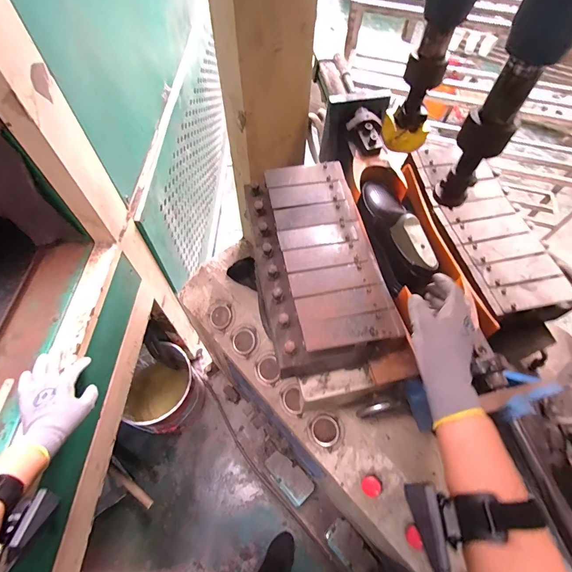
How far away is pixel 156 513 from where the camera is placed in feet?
4.231

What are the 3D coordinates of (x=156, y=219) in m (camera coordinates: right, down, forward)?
(-0.382, -0.196, 0.974)

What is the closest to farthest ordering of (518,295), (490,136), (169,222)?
(490,136) → (518,295) → (169,222)

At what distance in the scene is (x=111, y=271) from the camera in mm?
737

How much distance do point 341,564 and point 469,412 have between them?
1.194m

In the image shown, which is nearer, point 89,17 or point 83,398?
point 83,398

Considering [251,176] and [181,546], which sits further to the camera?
[181,546]

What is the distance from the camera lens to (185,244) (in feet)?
4.211

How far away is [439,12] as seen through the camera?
0.435 m

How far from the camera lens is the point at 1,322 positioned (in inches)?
25.78

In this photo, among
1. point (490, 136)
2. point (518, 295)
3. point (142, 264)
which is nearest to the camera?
point (490, 136)

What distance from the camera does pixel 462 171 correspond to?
1.476ft

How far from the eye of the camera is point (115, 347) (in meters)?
0.763

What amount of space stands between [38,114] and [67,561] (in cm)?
79.6

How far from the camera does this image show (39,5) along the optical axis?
1.717 ft

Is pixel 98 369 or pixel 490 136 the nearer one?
pixel 490 136

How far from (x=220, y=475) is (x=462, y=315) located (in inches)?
52.13

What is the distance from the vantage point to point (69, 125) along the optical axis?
23.36 inches

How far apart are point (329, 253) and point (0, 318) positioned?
0.671 metres

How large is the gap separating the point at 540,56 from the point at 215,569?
64.55 inches

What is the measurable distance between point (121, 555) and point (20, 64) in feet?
5.078

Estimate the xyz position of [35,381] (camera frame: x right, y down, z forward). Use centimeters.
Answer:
(-44.3, 17.0, 58.0)

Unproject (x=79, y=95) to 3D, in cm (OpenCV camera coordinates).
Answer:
(-39.5, -36.4, 63.8)
